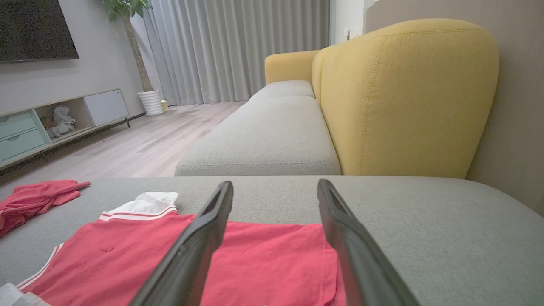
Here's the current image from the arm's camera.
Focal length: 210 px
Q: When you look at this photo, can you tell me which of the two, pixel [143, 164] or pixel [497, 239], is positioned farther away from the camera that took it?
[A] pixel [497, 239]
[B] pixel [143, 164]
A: B
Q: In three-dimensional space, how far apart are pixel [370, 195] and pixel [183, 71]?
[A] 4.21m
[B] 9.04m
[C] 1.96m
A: A
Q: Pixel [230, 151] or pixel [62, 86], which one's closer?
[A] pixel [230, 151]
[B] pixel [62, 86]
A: A
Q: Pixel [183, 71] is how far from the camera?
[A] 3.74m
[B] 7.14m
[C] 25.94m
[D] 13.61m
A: A
